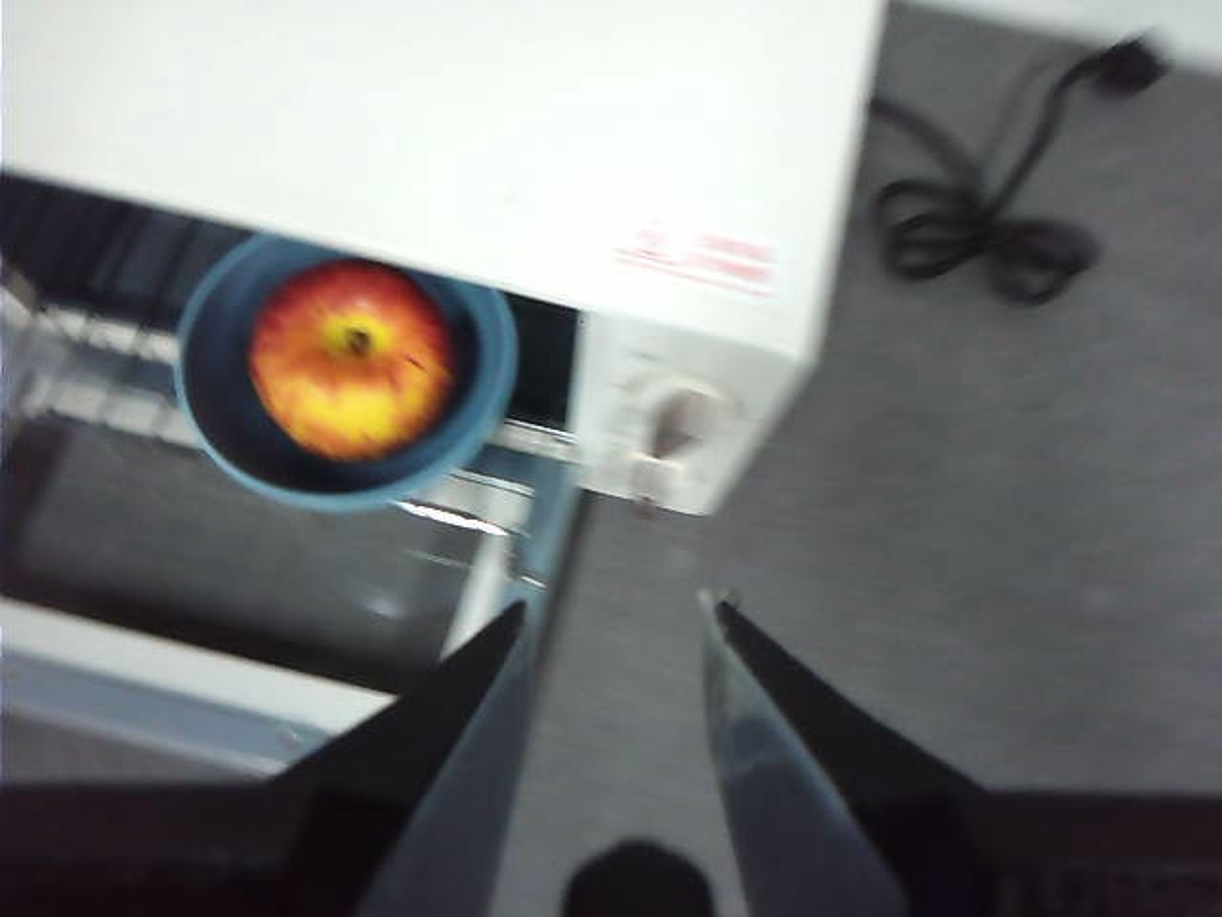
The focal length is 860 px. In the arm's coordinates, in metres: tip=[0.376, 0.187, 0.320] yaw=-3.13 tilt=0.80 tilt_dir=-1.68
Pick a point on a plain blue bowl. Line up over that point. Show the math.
Plain blue bowl: pixel (239, 434)
Spot straight below the gripper: (540, 769)
Gap right in the picture ~ -0.120 m
Gap up in the picture ~ 0.102 m
Picture right, in the arm's axes = (cos(yaw), sin(yaw)) = (cos(-3.13), sin(-3.13)) = (-1.000, -0.012)
Picture up, in the arm's axes = (-sin(yaw), cos(yaw)) = (0.012, -1.000)
Move = gap right * picture right + gap up * picture up = -0.120 * (-1.000, -0.012) + 0.102 * (0.012, -1.000) = (0.121, -0.101) m
Goal = tip + move = (0.376, 0.187) + (0.121, -0.101) = (0.497, 0.086) m
Distance to move = sqrt(0.121**2 + (-0.101)**2) = 0.158 m
Lined up before moving (within 0.02 m)? 0.158 >= 0.02, so no
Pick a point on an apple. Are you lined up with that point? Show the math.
Apple: pixel (350, 358)
Spot straight below the gripper: (540, 769)
Gap right in the picture ~ -0.082 m
Gap up in the picture ~ 0.124 m
Picture right, in the arm's axes = (cos(yaw), sin(yaw)) = (cos(-3.13), sin(-3.13)) = (-1.000, -0.012)
Picture up, in the arm's axes = (-sin(yaw), cos(yaw)) = (0.012, -1.000)
Move = gap right * picture right + gap up * picture up = -0.082 * (-1.000, -0.012) + 0.124 * (0.012, -1.000) = (0.083, -0.123) m
Goal = tip + move = (0.376, 0.187) + (0.083, -0.123) = (0.459, 0.064) m
Distance to move = sqrt(0.083**2 + (-0.123)**2) = 0.148 m
Lined up (within 0.02 m)? 0.148 >= 0.02, so no
